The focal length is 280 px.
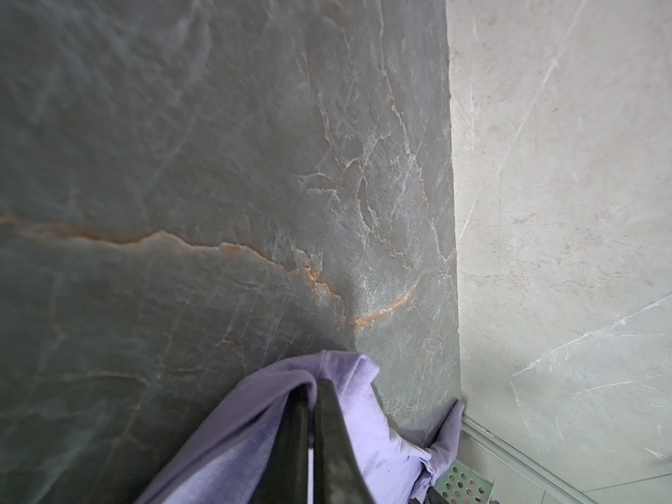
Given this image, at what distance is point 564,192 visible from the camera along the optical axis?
0.188 meters

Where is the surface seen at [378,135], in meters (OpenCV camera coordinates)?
(0.016, -0.043, 0.112)

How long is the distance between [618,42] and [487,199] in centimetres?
10.8

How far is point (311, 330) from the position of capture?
11.5 centimetres

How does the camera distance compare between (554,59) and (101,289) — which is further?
(554,59)

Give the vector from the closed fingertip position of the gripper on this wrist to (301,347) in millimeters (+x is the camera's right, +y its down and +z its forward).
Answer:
(-5, -12, 18)

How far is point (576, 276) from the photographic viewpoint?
23.4 cm

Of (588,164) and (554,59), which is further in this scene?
(588,164)

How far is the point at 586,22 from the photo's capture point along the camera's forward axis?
126mm

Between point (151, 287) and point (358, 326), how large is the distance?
0.104 metres

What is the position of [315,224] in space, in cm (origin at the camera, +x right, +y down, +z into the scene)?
(-0.7, -0.9, 9.8)

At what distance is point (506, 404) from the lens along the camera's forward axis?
538 millimetres

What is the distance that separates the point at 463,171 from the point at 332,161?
15.7 centimetres

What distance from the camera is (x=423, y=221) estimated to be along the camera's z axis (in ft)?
0.557

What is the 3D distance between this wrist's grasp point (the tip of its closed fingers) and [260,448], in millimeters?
23

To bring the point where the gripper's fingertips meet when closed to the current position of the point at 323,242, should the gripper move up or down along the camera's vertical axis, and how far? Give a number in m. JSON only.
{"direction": "up", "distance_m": 0.051}

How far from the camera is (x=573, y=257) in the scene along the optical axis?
22.1 cm

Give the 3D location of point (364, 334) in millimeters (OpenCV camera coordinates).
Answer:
(15, 41, 153)

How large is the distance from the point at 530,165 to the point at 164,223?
0.209 meters

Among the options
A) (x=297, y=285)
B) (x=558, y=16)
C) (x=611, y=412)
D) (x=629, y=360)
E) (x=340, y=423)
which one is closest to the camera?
(x=340, y=423)

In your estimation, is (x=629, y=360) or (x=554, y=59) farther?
(x=629, y=360)

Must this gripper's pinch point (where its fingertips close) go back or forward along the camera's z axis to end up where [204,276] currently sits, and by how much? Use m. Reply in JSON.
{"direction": "back", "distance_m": 0.025}

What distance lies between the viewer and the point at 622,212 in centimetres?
17.9

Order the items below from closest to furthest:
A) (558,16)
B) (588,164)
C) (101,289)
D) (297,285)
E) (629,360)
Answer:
(101,289) < (297,285) < (558,16) < (588,164) < (629,360)

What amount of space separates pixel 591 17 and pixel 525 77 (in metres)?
0.030

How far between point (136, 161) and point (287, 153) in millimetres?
39

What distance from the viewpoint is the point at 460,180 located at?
22.4 cm
